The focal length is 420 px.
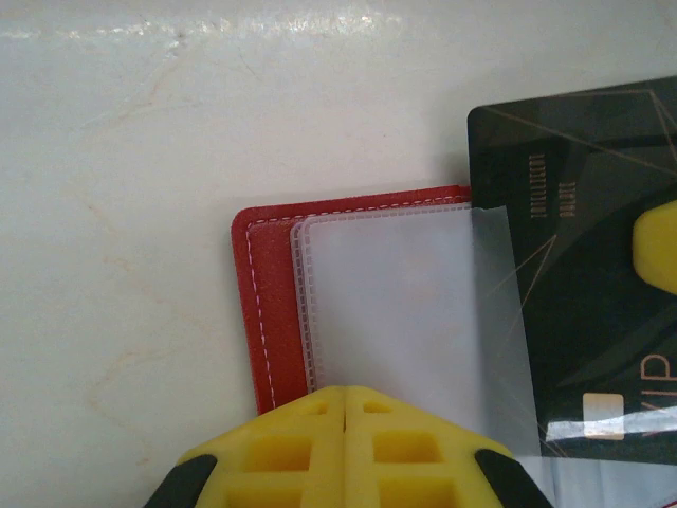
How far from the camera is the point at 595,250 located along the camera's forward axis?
0.091 metres

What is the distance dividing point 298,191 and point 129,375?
0.181 ft

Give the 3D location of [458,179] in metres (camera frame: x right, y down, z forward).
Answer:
(0.032, -0.020, 0.112)

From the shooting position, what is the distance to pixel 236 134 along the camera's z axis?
0.096 meters

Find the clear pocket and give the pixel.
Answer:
(391, 296)

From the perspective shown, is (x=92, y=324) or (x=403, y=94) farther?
(x=403, y=94)

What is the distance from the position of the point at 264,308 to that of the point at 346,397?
0.026 m

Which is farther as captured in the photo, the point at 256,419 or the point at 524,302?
the point at 524,302

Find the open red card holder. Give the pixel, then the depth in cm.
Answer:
(270, 318), 9.1 cm

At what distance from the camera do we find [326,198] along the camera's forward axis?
0.332 feet

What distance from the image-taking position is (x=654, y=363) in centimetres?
9.0

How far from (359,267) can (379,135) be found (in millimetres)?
35

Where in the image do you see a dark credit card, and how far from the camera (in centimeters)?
[571,265], 9.2 centimeters

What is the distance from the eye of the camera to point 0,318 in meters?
0.082

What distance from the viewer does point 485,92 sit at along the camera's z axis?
0.378 ft

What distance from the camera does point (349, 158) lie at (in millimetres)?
103

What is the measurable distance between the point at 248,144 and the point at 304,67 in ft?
0.078

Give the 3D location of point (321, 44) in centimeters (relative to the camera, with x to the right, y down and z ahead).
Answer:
(-0.4, -5.1, 10.2)

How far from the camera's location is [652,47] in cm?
13.4
